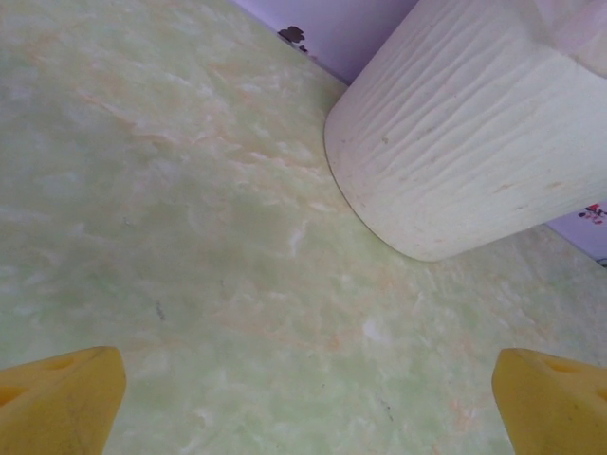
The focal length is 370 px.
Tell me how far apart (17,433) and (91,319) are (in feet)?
0.507

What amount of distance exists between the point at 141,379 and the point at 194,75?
249mm

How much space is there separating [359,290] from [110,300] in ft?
0.646

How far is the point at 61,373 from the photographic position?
0.077 metres

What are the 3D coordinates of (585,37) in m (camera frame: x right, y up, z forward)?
(0.156, 0.105, 0.205)

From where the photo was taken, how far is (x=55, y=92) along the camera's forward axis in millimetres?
245

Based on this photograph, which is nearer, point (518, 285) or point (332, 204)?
point (332, 204)

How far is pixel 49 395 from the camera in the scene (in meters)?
0.070

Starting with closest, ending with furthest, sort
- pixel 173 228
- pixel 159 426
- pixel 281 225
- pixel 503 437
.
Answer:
pixel 159 426 → pixel 173 228 → pixel 281 225 → pixel 503 437

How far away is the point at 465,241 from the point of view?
1.077ft

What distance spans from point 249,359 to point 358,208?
0.600 feet

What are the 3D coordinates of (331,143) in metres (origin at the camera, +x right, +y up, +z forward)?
(0.028, 0.084, 0.375)

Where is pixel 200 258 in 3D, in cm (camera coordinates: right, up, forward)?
(-7.0, -2.1, 25.3)

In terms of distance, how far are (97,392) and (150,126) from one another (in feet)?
0.758

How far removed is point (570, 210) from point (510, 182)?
6.0 cm

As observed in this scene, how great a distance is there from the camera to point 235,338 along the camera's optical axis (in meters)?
0.242

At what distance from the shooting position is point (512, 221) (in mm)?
292

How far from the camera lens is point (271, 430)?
22.9 centimetres

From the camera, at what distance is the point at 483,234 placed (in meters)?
0.314

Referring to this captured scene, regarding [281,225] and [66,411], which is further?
[281,225]

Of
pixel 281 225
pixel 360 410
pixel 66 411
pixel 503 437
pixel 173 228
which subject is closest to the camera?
pixel 66 411

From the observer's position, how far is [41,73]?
0.804ft

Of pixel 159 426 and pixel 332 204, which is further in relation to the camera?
pixel 332 204
